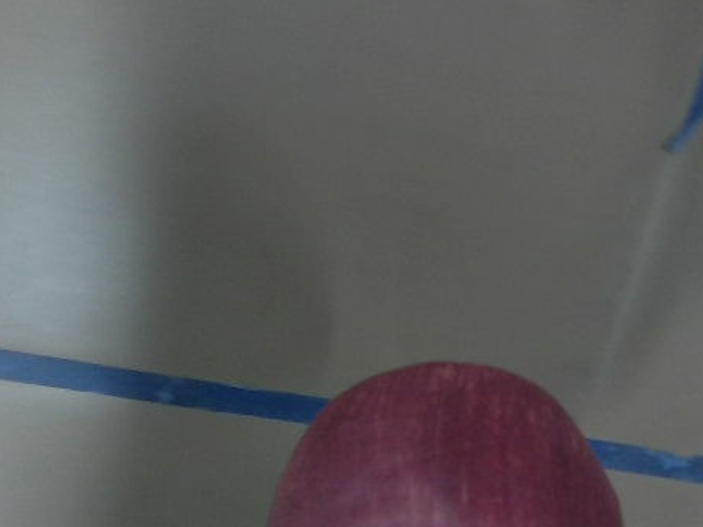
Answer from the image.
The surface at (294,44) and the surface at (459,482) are 128 mm apart.
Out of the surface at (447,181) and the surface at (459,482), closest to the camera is the surface at (459,482).
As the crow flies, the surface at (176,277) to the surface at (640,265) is 141 mm.
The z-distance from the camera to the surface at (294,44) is 205 mm.
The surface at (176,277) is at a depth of 221 mm.
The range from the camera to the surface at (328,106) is 208 mm.
